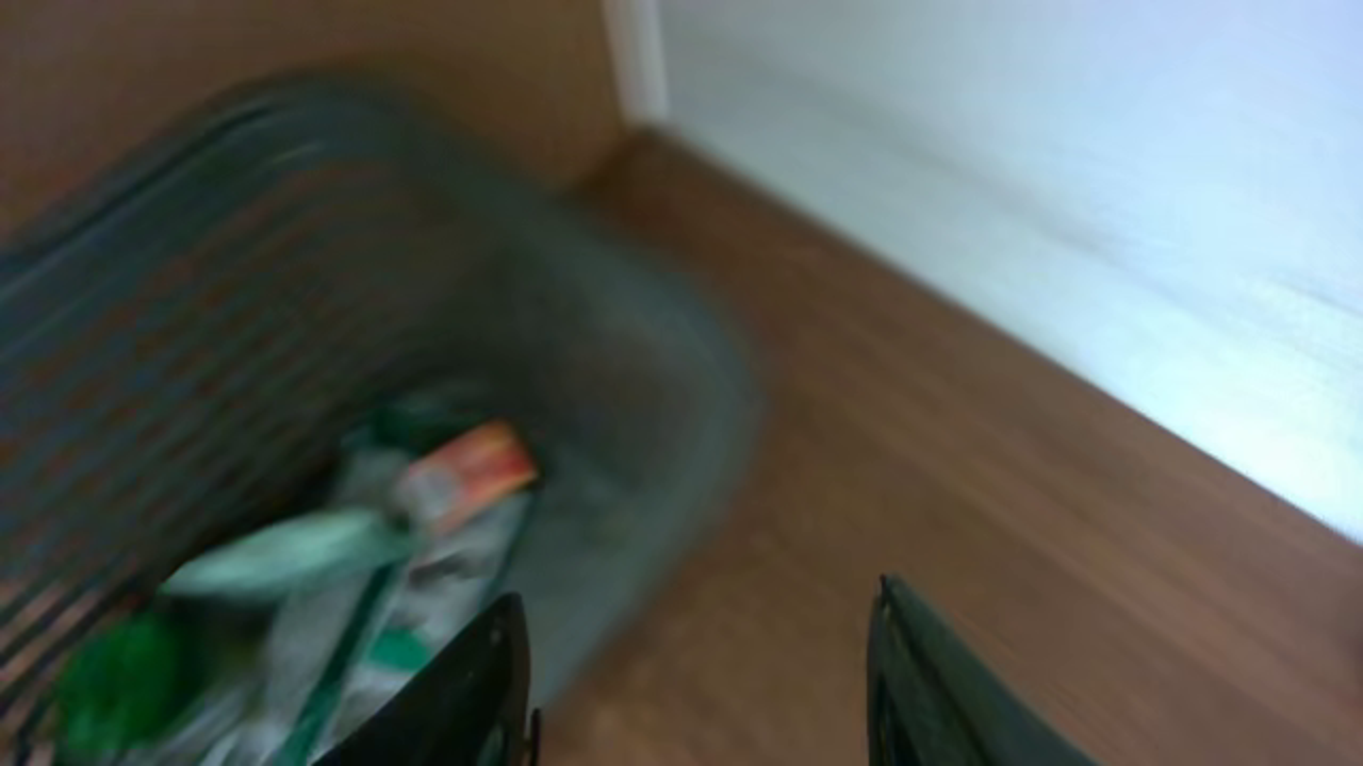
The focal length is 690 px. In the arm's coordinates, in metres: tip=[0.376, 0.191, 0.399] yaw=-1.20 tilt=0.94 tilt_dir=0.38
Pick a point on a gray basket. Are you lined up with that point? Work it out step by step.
Gray basket: pixel (309, 262)
Spot straight below the gripper: (685, 718)
Offset right in the picture ≈ -0.207 m
Offset up in the picture ≈ 0.218 m
Picture right, in the arm's axes = (cos(yaw), sin(yaw)) = (cos(-1.20), sin(-1.20)) = (0.362, -0.932)
Picture up, in the arm's axes = (-sin(yaw), cos(yaw)) = (0.932, 0.362)
Move = offset right × picture right + offset up × picture up = -0.207 × (0.362, -0.932) + 0.218 × (0.932, 0.362) = (0.128, 0.272) m
Target = tip + move = (0.376, 0.191) + (0.128, 0.272) = (0.504, 0.463) m
Distance to move = √(0.128² + 0.272²) = 0.301 m
Lined up (within 0.02 m)? 0.301 ≥ 0.02, so no
